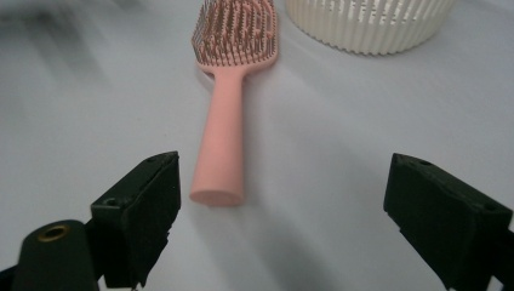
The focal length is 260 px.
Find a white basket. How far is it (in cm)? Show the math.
Location: (369, 24)
Edges: (297, 27), (439, 27)
Apparent span = 439 - 297 = 142 px
True span ≈ 11.6 cm
Distance = focal length × true span / apparent span = 260 × 11.6 / 142 = 21.2 cm
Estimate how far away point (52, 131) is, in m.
0.209
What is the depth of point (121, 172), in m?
0.183
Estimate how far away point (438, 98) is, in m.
0.193
